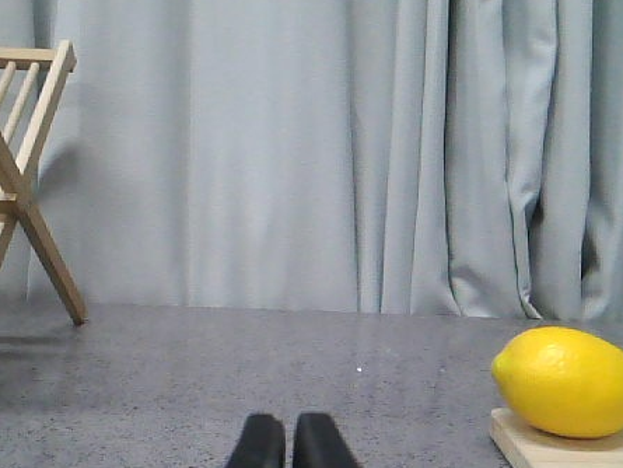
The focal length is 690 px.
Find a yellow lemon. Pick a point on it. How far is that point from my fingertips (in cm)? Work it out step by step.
Where the fingertips would meet: at (288, 462), depth ≈ 11.6 cm
Yellow lemon: at (571, 384), depth ≈ 39.1 cm
Ahead = object depth - fingertip depth = 39.1 - 11.6 = 27.5 cm
Right of the fingertips ≈ 15.9 cm
Down from the fingertips ≈ 3.4 cm
Straight-line distance = √(ahead² + right² + down²) = √(27.5² + 15.9² + 3.4²) = 31.9 cm
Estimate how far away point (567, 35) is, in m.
0.717
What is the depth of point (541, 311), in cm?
79.4
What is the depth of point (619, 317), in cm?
80.5
